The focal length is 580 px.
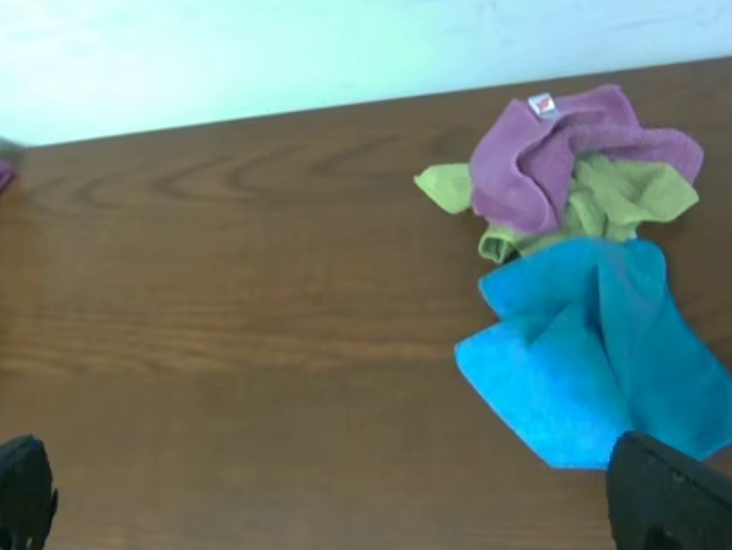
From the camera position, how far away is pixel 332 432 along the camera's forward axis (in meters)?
0.487

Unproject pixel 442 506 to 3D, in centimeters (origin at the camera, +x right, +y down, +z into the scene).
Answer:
(5.7, 17.5, 44.3)

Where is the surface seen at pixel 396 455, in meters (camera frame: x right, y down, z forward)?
(0.023, 0.145, 0.470)

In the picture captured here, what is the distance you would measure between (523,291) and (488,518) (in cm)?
18.1

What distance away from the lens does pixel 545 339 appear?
1.462ft

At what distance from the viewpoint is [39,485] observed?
9.0cm

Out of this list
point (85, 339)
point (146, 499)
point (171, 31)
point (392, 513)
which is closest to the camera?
point (392, 513)

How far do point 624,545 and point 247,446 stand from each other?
434mm

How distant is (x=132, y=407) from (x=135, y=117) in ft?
1.402

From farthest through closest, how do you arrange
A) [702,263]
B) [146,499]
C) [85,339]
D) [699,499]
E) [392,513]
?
[85,339] → [702,263] → [146,499] → [392,513] → [699,499]

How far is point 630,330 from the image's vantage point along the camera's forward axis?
44.5 centimetres

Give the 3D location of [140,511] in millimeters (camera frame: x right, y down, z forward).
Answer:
(-190, 200, 473)

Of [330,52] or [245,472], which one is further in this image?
[330,52]

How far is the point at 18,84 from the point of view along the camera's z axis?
0.729 m

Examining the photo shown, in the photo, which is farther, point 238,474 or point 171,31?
point 171,31

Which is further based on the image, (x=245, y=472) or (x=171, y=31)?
(x=171, y=31)

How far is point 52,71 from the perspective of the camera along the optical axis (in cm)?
71.2

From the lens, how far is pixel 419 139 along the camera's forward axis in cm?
66.4

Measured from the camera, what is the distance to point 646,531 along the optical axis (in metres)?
0.089

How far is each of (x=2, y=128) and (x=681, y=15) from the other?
2.886 ft

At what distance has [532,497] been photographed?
438mm

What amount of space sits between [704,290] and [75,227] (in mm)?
665

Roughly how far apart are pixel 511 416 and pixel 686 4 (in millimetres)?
476
